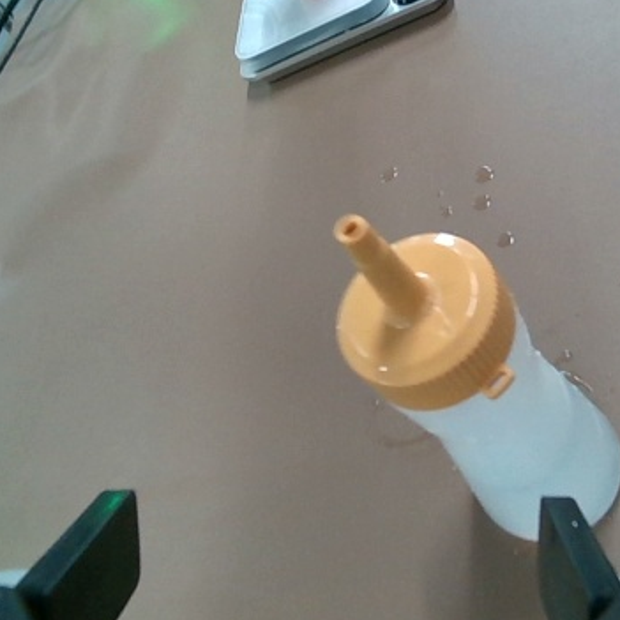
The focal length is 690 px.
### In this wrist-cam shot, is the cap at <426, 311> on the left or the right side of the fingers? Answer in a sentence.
For the cap at <426, 311>, it's right.

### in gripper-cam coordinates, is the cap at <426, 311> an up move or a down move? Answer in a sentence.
Nudge it up.

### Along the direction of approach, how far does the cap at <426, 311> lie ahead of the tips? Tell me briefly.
Still 40 mm.

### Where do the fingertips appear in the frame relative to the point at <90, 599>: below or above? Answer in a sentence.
The fingertips appear above the point at <90, 599> in the frame.

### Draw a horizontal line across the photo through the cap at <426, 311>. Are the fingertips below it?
Yes.

